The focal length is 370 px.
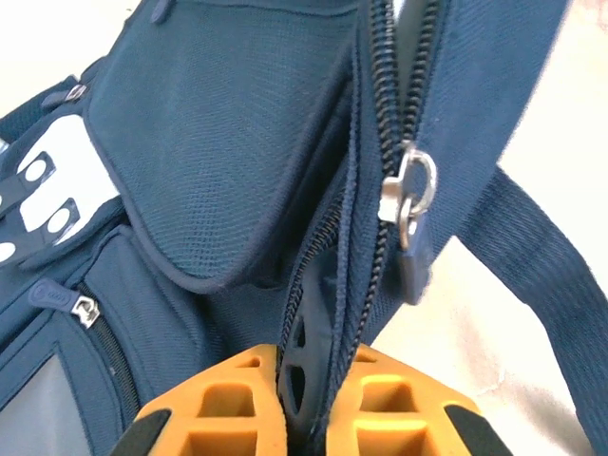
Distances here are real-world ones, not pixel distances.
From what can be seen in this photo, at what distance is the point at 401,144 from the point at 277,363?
51 millimetres

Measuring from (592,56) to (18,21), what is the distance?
597mm

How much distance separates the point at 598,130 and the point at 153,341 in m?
0.298

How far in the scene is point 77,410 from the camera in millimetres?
180

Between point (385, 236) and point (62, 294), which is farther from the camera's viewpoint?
point (62, 294)

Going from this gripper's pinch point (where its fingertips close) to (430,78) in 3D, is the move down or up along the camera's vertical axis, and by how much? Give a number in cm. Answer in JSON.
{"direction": "up", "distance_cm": 6.1}

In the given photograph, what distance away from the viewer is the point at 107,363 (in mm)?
182

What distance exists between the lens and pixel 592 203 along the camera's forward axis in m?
0.225

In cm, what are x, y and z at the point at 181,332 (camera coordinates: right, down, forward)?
(-5.3, 4.7, 16.7)

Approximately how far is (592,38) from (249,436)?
0.354 meters

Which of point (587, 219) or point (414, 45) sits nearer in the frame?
point (414, 45)

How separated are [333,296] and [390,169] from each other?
25mm

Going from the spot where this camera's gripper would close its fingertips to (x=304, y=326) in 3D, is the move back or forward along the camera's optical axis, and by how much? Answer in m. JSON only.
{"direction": "back", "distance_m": 0.024}

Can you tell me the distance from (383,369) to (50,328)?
19.7 cm

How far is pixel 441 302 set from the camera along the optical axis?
21.9cm

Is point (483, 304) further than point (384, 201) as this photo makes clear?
Yes

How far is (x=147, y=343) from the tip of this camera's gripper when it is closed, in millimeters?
112

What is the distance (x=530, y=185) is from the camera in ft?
0.778

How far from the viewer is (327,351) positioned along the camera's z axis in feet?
0.208

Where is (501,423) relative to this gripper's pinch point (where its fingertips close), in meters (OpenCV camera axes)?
(0.102, 0.066, 0.097)

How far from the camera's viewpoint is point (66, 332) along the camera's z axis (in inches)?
7.71

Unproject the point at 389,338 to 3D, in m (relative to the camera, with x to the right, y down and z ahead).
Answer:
(0.052, 0.065, 0.217)

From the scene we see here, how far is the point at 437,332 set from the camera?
21.3 centimetres

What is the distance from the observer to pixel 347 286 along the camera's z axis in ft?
0.215

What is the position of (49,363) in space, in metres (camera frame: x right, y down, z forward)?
(-0.131, 0.071, 0.192)
